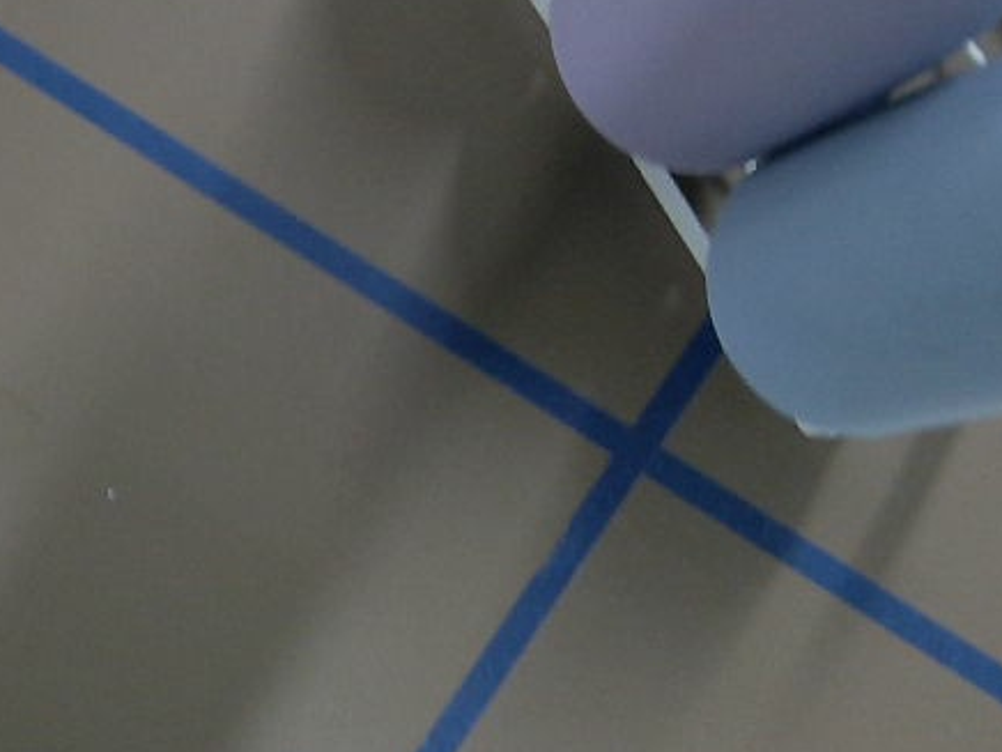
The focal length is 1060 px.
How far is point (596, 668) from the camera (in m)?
0.314
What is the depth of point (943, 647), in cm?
31.5
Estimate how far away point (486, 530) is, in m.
0.317
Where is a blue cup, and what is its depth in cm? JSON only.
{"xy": [915, 270], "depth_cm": 19.8}
